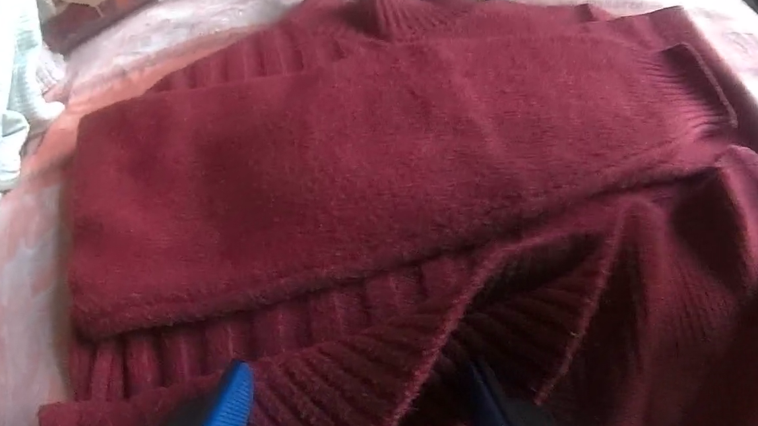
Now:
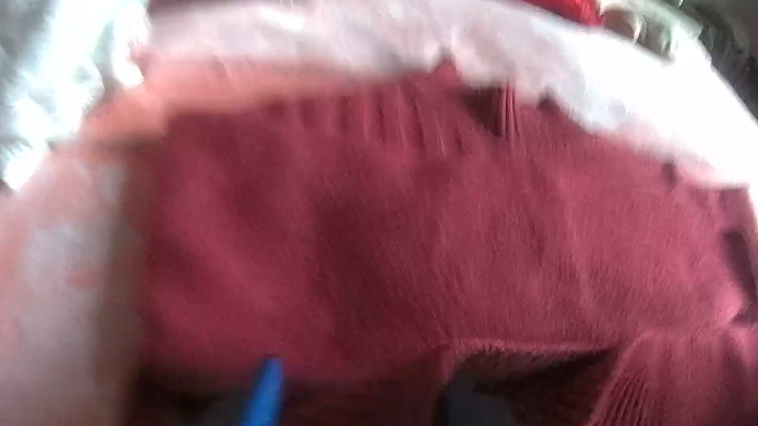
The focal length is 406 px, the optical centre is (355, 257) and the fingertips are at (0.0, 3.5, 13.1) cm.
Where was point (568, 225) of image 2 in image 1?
[458, 84]
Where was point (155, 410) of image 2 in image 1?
[92, 358]
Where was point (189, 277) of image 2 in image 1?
[100, 242]
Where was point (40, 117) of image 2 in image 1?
out of view
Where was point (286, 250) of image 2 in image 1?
[177, 192]
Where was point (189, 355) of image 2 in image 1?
[103, 299]
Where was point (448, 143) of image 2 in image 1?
[326, 56]
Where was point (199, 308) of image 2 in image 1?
[109, 261]
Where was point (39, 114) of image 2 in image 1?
out of view
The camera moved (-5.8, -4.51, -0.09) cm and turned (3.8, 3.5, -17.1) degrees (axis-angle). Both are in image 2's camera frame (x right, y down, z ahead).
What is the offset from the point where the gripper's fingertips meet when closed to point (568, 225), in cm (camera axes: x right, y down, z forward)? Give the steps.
In image 1: (458, 84)
Lens distortion: too large to triangulate
Estimated depth ≈ 21.5 cm
Right of the camera ≈ 12.6 cm
Down from the camera ≈ -1.9 cm
Offset = (right, down, depth) - fingertips = (12.6, -1.9, 21.5) - (0.0, 3.5, 13.1) = (12.6, -5.4, 8.4) cm
Would the fingertips close on that exact spot? no
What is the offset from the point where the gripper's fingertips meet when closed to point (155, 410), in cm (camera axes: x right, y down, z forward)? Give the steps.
In image 1: (92, 358)
Lens distortion: too large to triangulate
Estimated depth ≈ 14.9 cm
Right of the camera ≈ -8.5 cm
Down from the camera ≈ 6.5 cm
Offset = (right, down, depth) - fingertips = (-8.5, 6.5, 14.9) - (0.0, 3.5, 13.1) = (-8.5, 3.0, 1.8) cm
Would the fingertips close on that exact spot? no
